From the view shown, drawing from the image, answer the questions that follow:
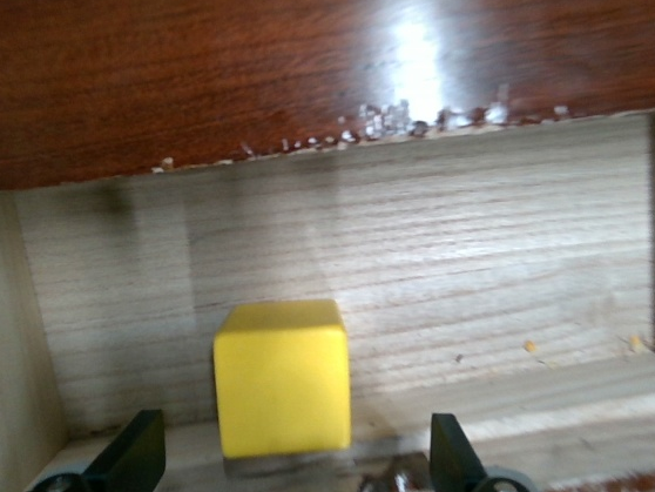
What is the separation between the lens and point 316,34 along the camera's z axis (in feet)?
0.391

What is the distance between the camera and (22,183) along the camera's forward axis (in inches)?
4.70

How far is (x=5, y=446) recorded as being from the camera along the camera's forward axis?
165 mm

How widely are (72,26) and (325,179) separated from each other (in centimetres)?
11.2

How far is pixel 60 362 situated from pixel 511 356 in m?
0.210

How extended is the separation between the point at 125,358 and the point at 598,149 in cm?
23.9

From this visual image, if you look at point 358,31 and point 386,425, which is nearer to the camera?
point 358,31

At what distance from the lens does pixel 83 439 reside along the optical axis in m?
0.204

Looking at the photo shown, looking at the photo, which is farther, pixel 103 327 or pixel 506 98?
pixel 103 327

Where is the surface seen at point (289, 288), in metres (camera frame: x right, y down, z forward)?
(-0.017, 0.019, 0.208)

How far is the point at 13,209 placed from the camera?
191 millimetres

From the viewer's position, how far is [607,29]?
0.124 metres

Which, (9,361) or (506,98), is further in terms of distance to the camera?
(9,361)

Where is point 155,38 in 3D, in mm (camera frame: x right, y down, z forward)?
(-44, -53, 117)

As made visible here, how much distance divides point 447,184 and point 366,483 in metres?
0.130

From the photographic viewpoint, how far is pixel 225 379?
167 millimetres

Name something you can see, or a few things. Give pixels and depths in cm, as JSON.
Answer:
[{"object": "small yellow block", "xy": [282, 378], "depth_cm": 16.8}]

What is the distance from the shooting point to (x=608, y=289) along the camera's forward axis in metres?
0.218
